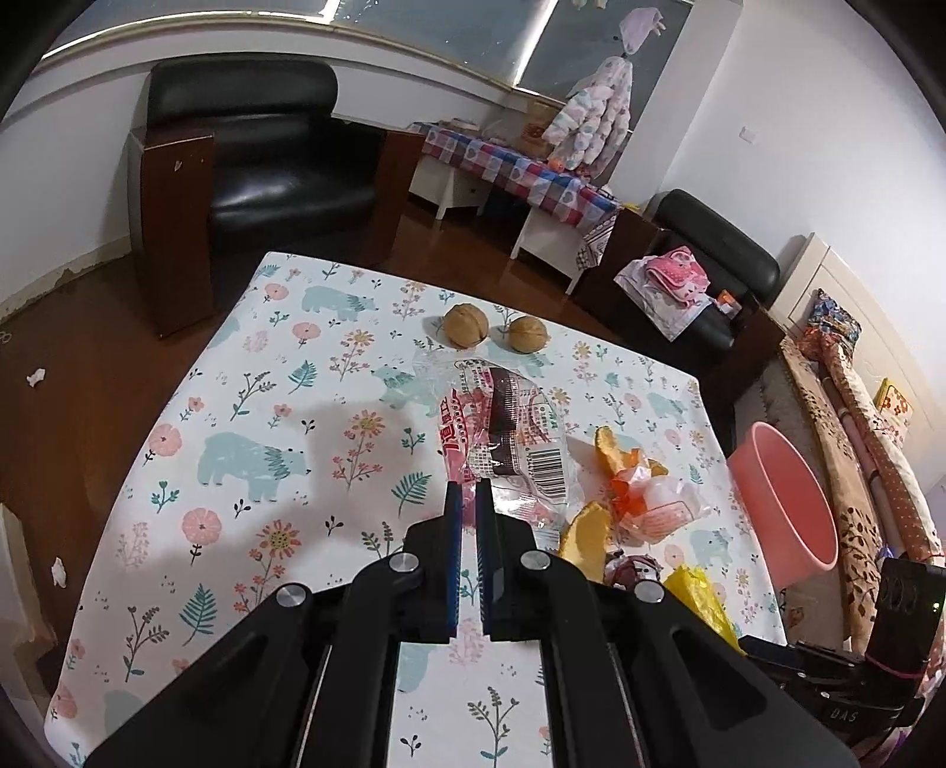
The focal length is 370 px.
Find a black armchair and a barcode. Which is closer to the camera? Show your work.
Black armchair: pixel (241, 161), depth ≈ 84.6 cm
Barcode: pixel (547, 470), depth ≈ 16.0 cm
Depths: 16.0 < 84.6
Answer: barcode
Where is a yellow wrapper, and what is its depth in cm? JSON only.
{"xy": [687, 582], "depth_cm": 17.8}
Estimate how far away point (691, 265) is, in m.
1.405
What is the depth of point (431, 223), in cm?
184.4
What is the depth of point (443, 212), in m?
1.914
